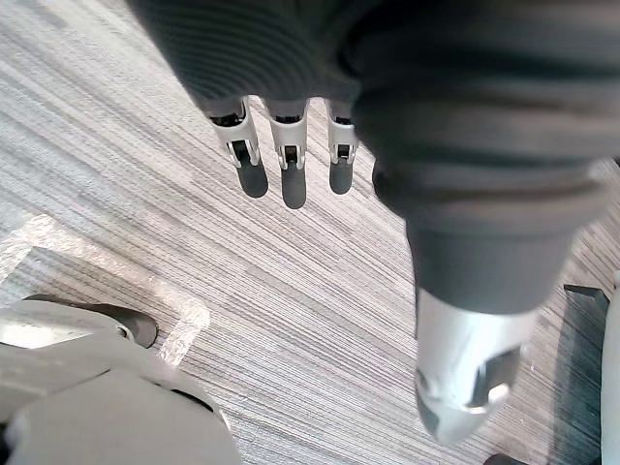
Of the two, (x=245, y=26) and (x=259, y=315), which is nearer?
(x=245, y=26)

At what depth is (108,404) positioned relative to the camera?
137mm

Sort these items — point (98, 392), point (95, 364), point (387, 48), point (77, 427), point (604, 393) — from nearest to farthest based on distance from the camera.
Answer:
point (387, 48) < point (77, 427) < point (98, 392) < point (95, 364) < point (604, 393)

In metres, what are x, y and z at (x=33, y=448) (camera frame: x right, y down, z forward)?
(-0.098, 0.071, 0.097)

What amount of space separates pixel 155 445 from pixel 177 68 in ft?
0.489

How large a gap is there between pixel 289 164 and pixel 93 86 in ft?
1.585

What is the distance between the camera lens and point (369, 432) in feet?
1.955

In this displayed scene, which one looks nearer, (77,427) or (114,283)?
(77,427)

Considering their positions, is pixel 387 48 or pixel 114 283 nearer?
pixel 387 48

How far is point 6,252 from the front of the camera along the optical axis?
39.1 cm

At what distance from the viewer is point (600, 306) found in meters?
1.094

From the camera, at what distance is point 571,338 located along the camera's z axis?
97.3 cm

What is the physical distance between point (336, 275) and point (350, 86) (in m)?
0.547

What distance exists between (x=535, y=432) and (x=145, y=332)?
3.405 feet

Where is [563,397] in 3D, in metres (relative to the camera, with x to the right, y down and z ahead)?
(0.768, 0.492, 0.910)

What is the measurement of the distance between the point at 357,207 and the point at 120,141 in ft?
1.463

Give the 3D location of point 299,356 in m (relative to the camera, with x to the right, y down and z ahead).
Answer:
(-0.035, 0.219, 0.550)

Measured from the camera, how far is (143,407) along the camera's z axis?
5.86 inches

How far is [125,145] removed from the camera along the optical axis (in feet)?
1.518

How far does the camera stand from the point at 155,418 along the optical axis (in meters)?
0.145

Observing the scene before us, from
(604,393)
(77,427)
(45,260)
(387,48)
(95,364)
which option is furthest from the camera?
(604,393)

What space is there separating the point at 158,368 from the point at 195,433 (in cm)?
9.3

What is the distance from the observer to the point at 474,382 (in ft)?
0.204
